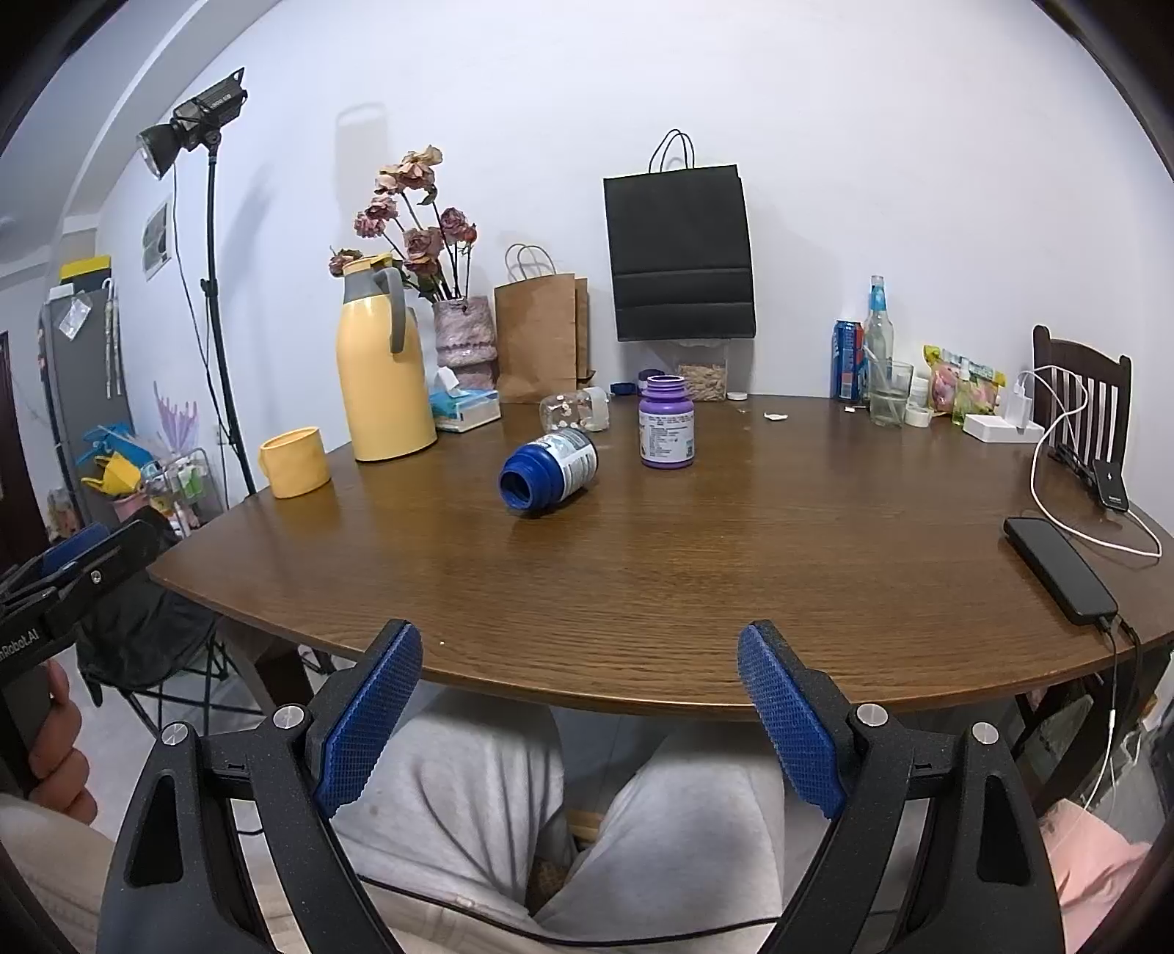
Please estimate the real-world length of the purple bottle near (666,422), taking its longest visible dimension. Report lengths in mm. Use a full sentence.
The longest side of the purple bottle near (666,422) is approximately 106 mm.
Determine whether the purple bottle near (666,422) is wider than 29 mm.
yes
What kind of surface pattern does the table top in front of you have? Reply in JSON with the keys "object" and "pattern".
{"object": "table top", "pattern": "wood grain"}
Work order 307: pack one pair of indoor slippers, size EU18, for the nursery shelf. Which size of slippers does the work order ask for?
The work order asks for size EU18.
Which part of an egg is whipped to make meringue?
The egg white
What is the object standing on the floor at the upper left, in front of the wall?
It is a black studio light on a stand.
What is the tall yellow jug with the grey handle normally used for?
It is normally used for holding and pouring drinks, often keeping them hot.
